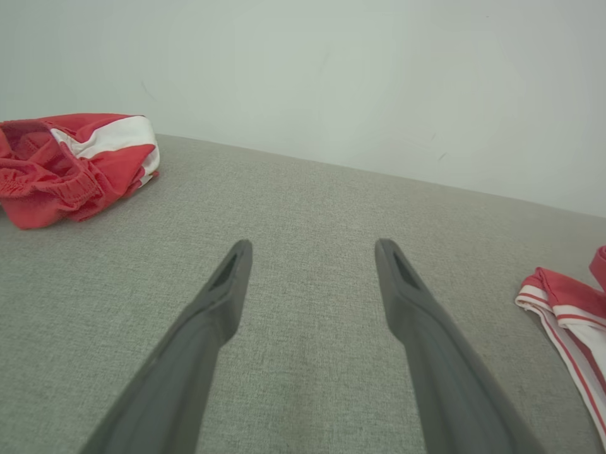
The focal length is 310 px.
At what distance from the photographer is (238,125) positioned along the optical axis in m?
0.61

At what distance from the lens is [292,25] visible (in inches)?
20.46

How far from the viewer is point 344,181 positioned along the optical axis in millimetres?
408

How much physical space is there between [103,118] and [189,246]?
18.6 cm

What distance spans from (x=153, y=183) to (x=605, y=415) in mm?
434

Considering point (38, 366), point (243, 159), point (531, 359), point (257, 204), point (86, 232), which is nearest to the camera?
point (38, 366)

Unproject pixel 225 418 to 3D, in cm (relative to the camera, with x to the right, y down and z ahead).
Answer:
(-4.3, 10.6, 16.4)

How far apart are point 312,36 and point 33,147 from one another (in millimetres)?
439

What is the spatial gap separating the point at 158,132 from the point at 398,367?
2.037 ft

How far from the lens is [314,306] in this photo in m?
0.23

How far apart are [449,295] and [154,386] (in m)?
0.25

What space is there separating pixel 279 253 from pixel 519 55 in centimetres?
56.9

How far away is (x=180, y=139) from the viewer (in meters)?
0.47

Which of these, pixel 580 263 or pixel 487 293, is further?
pixel 580 263

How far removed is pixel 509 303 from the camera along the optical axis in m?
0.26

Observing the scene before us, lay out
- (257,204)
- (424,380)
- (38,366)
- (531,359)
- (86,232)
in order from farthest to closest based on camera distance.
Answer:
(257,204), (86,232), (531,359), (38,366), (424,380)

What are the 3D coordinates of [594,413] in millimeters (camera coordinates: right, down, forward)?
(200, 128, 189)

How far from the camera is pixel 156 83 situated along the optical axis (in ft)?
1.89

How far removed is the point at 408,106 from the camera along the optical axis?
576mm

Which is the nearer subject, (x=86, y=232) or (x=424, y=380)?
(x=424, y=380)

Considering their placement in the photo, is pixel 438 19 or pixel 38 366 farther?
pixel 438 19

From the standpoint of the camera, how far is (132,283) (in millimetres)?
222

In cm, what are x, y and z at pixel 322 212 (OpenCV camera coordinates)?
(2.1, -1.5, 32.6)
